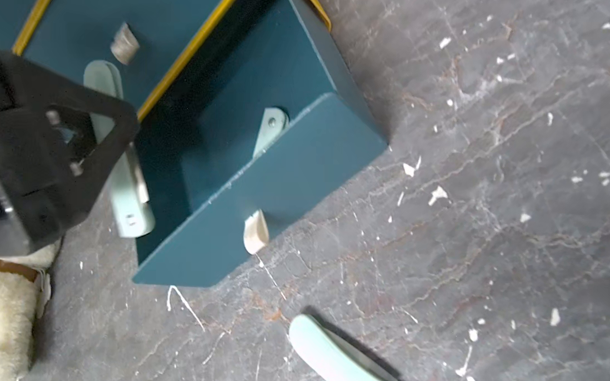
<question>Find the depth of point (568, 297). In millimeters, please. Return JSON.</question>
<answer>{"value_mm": 156}</answer>
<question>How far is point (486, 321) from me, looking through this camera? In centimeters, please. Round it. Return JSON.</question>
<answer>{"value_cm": 17}</answer>
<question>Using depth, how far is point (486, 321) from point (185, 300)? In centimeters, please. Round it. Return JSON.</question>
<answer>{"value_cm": 25}</answer>
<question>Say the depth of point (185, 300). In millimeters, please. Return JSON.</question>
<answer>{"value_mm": 326}</answer>
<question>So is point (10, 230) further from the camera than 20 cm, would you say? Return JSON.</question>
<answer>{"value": false}</answer>
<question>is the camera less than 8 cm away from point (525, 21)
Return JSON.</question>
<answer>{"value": false}</answer>
